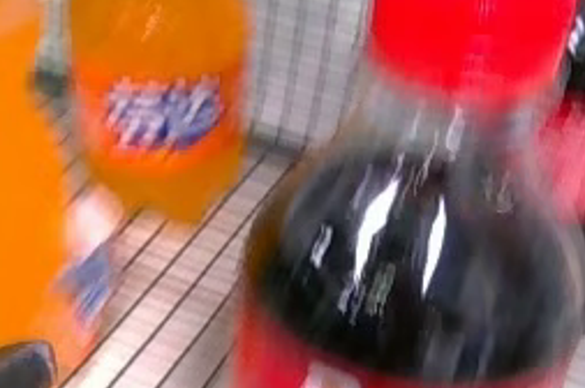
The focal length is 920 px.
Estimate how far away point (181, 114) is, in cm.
31.5
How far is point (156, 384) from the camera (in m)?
0.281
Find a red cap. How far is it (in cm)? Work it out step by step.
Location: (470, 19)
Edges: (375, 3), (567, 33)
Span in the image = √((567 − 375)² + (33 − 3)²) = 194 px
Real span ≈ 3.0 cm
Depth = focal length × real span ÷ span in the image = 920 × 3.0 ÷ 194 = 14.2 cm
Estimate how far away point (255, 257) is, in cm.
16.7
